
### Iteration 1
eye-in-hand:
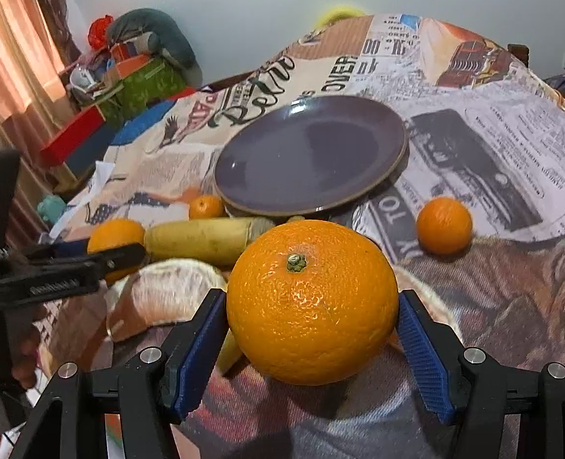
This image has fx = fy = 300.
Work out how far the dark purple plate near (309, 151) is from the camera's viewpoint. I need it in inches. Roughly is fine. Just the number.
12

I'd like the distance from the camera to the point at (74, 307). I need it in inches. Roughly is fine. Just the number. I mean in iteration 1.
10


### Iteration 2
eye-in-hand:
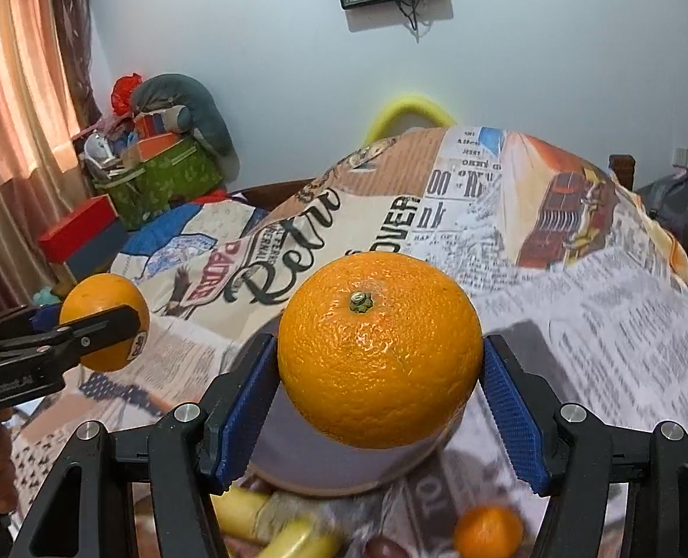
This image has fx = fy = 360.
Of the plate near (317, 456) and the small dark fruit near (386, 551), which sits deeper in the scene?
plate

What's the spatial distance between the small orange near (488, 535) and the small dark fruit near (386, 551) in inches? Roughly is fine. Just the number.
2

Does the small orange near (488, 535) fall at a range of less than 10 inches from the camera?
Yes

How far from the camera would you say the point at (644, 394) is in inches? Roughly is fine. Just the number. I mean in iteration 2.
8


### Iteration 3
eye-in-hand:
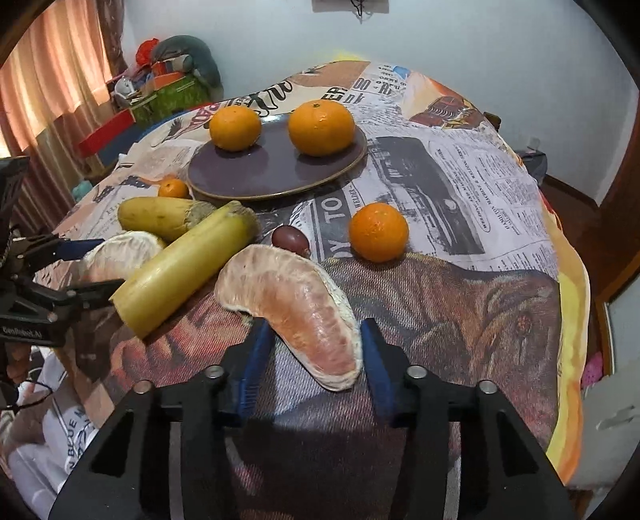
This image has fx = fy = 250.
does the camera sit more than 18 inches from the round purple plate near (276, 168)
No

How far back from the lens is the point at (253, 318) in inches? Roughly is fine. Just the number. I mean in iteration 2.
15

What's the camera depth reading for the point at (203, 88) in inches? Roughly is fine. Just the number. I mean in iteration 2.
57

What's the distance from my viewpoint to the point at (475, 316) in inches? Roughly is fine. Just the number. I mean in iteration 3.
5

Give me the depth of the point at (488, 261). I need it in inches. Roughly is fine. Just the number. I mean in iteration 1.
6

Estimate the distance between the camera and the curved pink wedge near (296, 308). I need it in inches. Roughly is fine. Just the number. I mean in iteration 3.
5

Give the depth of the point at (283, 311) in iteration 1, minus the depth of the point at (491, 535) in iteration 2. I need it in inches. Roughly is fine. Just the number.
-2

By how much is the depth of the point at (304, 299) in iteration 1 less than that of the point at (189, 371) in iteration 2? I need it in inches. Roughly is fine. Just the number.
9

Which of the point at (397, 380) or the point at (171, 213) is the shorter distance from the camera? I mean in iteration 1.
point at (397, 380)

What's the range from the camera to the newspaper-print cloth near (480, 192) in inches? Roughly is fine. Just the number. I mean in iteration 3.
8

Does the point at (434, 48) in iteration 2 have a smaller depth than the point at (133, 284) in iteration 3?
No

